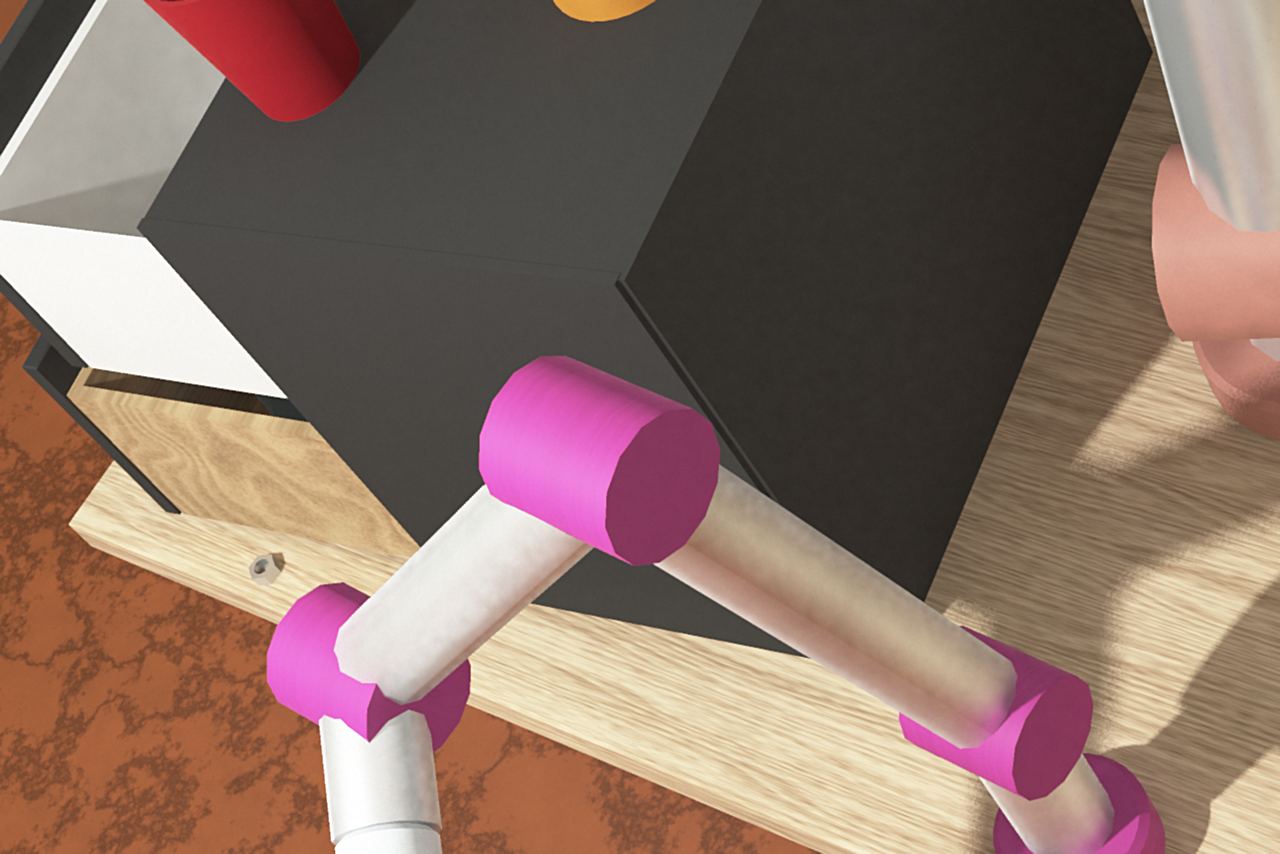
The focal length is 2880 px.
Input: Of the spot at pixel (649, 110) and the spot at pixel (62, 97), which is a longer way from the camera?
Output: The spot at pixel (62, 97) is more distant.
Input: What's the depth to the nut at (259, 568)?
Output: Roughly 1.72 metres.
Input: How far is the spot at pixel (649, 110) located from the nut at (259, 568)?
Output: My estimate is 0.53 metres.
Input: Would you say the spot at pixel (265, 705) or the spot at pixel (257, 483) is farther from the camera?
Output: The spot at pixel (265, 705) sits farther back.
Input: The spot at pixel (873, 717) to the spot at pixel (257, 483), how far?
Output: Best guess: 0.41 metres.
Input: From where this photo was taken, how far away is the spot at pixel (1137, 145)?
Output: Close to 1.62 metres.
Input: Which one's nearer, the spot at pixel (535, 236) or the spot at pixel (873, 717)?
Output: The spot at pixel (535, 236) is closer.
